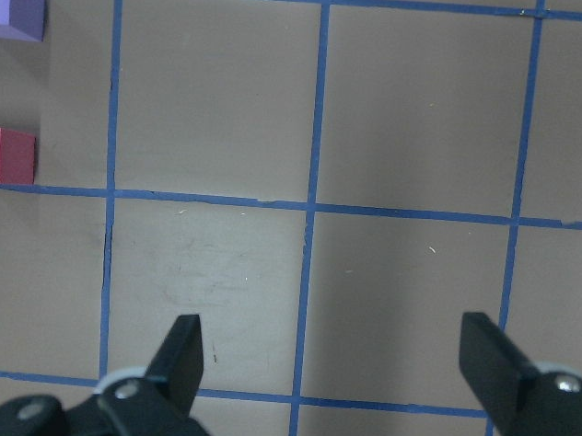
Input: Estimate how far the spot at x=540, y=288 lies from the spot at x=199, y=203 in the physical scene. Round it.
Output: I get 42 centimetres.
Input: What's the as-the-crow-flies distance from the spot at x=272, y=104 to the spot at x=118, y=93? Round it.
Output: Best guess: 18 centimetres.
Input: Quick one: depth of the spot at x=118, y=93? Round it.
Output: I'd estimate 51 centimetres.
